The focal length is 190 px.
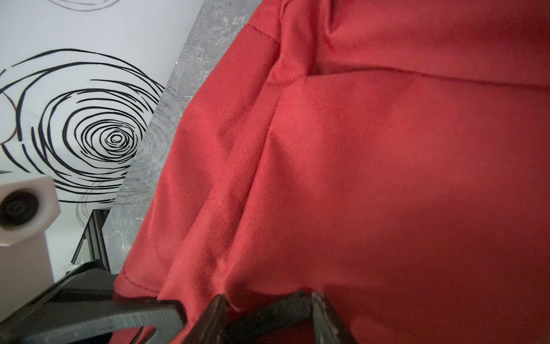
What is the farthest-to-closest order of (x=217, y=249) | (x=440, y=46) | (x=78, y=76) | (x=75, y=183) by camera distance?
(x=75, y=183) → (x=78, y=76) → (x=217, y=249) → (x=440, y=46)

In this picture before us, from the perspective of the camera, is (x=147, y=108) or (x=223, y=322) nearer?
(x=223, y=322)

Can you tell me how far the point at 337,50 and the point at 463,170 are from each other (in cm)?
7.3

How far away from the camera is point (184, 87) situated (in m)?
0.331

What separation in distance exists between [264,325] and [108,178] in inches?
21.65

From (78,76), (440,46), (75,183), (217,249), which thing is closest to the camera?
(440,46)

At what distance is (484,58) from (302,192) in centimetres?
8.4

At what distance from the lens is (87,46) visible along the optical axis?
337 millimetres

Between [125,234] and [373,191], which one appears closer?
[373,191]

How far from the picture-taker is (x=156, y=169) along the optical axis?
337 mm

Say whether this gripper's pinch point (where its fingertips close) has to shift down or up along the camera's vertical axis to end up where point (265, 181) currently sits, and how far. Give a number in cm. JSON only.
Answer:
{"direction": "up", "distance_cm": 4.6}

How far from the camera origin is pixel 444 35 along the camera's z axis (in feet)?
0.250

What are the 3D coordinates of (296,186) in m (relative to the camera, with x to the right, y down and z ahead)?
(0.013, 0.006, 0.096)

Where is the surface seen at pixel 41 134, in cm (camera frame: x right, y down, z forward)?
(-42.3, -6.5, 35.5)

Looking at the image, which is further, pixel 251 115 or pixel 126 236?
pixel 126 236

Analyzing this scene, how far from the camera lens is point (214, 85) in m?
0.122

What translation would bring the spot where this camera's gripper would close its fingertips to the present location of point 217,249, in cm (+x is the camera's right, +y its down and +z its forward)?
(-2.9, -1.2, 0.8)

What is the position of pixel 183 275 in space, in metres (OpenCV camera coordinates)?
(-0.047, 0.052, 0.104)

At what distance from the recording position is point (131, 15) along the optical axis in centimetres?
34.9

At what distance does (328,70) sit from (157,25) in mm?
435

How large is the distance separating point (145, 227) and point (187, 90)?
26.3 centimetres

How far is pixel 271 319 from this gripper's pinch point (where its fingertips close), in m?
0.014

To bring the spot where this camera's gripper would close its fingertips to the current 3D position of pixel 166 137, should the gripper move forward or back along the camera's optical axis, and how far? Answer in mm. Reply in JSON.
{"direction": "forward", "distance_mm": 241}

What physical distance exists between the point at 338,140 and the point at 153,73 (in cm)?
46.9

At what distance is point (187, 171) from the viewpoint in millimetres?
120

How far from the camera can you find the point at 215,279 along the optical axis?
104 millimetres

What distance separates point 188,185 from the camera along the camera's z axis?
0.119m
